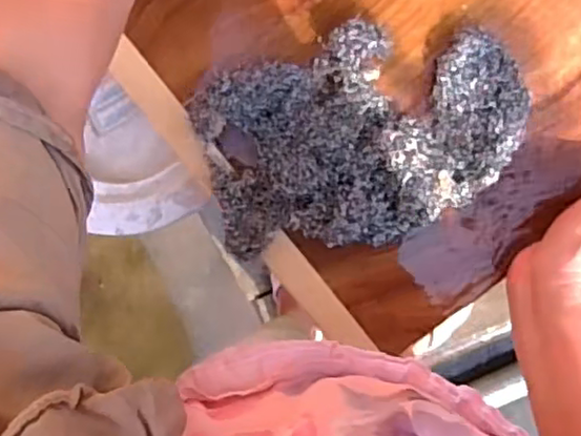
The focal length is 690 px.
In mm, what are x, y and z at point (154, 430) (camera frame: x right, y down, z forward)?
(-41, 65, 206)

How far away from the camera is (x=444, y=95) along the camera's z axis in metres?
0.445

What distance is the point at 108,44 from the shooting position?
0.341 meters

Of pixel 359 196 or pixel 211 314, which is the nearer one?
pixel 359 196

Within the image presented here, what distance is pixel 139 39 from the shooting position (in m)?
0.452

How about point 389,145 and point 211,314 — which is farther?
point 211,314

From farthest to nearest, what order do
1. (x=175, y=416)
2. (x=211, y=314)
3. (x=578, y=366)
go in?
1. (x=211, y=314)
2. (x=578, y=366)
3. (x=175, y=416)

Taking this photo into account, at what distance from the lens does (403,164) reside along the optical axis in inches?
16.82

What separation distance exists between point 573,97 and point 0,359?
1.274 ft

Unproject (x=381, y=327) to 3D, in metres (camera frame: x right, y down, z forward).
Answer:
(0.063, 0.075, 0.470)

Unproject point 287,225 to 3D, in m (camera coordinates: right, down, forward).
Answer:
(-0.002, 0.005, 0.448)

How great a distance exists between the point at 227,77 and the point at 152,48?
5.6 cm

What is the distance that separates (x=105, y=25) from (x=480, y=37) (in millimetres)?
233

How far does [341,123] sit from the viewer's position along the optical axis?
439 mm

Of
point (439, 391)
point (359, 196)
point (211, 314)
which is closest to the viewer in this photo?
point (439, 391)

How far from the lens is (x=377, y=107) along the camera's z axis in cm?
44.2

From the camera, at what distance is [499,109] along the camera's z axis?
43.7 centimetres

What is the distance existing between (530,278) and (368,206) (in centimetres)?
11.0

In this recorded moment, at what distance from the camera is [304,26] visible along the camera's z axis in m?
0.455

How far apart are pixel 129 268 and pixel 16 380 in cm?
123.3

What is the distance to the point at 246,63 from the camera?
1.474 feet

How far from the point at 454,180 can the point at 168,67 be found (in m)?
0.202

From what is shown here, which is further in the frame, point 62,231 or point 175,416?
point 62,231
